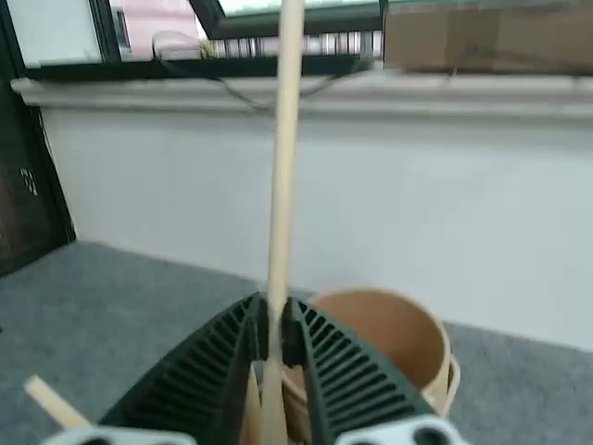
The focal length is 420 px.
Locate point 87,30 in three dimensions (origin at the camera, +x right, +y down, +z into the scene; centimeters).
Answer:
(-35.7, -31.5, 68.4)

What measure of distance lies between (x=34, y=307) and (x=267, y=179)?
1.165 feet

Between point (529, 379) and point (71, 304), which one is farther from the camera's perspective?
point (71, 304)

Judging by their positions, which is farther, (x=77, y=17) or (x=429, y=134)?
(x=77, y=17)

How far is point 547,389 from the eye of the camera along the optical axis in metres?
0.377

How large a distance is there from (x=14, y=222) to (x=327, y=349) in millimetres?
713

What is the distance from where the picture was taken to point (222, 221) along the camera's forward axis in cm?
57.7

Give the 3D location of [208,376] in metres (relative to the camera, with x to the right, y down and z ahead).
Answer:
(-0.021, 0.033, 0.090)

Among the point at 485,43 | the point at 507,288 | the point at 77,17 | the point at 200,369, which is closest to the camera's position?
the point at 200,369

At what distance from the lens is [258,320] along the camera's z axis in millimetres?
116

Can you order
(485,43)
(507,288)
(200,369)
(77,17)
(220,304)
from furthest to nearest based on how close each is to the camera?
(77,17) > (220,304) > (507,288) > (485,43) > (200,369)

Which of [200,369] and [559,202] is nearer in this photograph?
[200,369]

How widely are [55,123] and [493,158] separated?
628 mm

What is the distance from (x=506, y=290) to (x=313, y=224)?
22.5 cm

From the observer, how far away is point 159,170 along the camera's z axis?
1.939 feet

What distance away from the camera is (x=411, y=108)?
1.280ft

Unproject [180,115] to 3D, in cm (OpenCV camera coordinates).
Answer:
(-16.1, -13.7, 53.6)

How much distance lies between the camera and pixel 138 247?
2.231 feet

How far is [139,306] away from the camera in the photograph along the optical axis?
54.1 cm

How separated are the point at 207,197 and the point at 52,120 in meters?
0.298

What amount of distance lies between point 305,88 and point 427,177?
154mm

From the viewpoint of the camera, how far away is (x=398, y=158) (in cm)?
43.4

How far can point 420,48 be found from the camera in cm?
38.5
